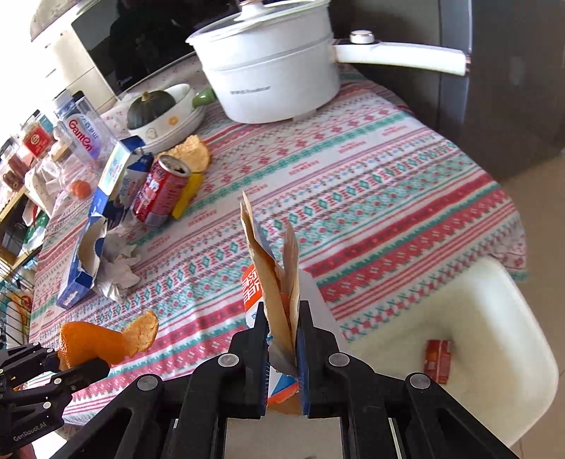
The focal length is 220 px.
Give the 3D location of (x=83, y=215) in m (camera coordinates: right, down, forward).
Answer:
(-0.435, -0.045, 0.428)

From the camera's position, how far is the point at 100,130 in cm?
25.8

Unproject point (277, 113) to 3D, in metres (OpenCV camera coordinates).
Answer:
(-0.008, -0.189, 0.357)

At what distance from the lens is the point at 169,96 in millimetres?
395

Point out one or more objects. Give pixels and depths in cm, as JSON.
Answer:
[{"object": "small red wrapper", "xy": [438, 360], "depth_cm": 35.2}, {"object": "white bin", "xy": [470, 339], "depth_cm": 30.4}, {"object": "white pot", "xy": [272, 71], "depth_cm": 29.8}, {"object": "squash", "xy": [155, 109], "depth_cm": 37.7}, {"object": "red can", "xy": [161, 192], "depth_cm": 28.1}, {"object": "table", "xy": [353, 170], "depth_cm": 28.9}]

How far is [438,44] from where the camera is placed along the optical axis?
0.925 feet

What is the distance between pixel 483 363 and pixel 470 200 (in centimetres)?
27.2

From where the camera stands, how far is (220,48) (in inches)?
10.64

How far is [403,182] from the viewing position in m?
0.259

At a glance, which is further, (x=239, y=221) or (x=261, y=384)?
(x=239, y=221)

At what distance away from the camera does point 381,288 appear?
0.206 metres

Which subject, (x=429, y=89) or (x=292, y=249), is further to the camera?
(x=429, y=89)

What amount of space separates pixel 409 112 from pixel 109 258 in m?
0.621

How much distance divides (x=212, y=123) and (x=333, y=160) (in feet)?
0.882

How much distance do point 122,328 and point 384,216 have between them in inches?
12.96

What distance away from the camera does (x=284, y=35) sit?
10.04 inches

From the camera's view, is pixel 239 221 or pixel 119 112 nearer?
pixel 239 221

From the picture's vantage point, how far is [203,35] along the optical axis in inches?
10.38
